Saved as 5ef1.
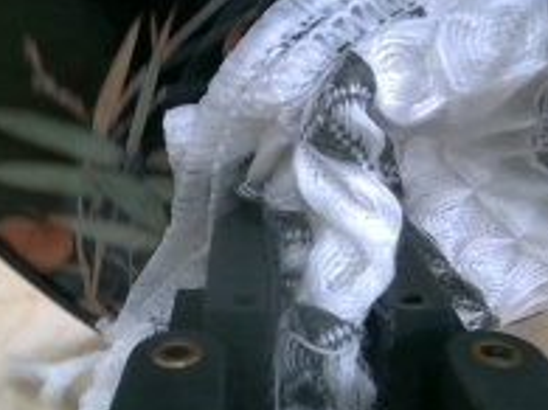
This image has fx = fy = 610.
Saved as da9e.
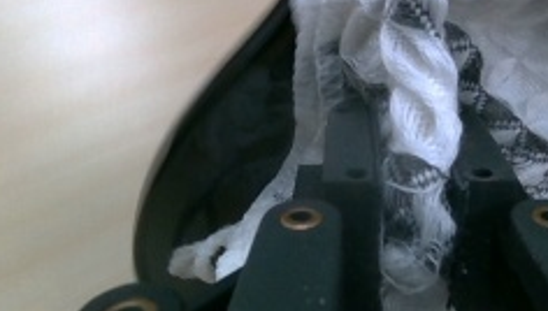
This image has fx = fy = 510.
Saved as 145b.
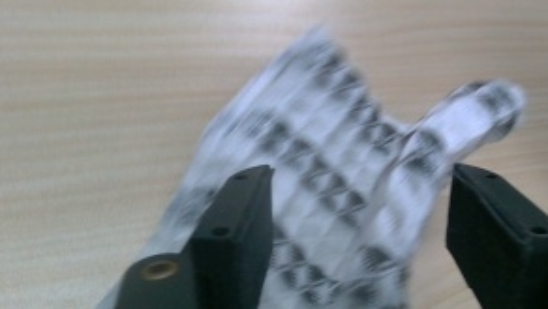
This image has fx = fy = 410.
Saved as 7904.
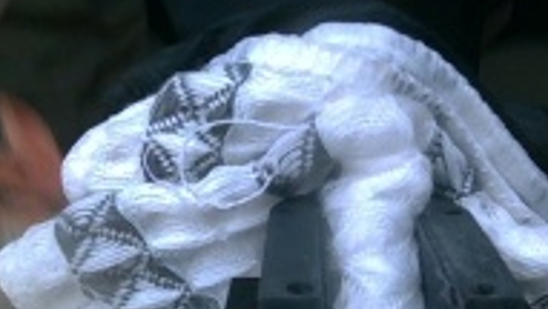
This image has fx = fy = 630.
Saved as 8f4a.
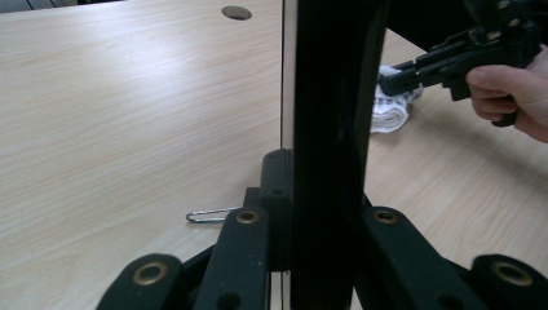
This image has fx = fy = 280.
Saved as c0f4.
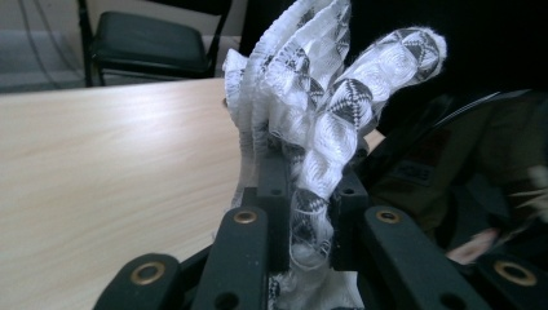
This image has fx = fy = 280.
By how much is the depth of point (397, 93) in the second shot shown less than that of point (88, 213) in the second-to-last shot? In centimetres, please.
12 centimetres
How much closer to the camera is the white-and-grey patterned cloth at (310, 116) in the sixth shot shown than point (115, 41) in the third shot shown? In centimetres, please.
10 centimetres
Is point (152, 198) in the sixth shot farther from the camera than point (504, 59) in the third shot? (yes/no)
yes
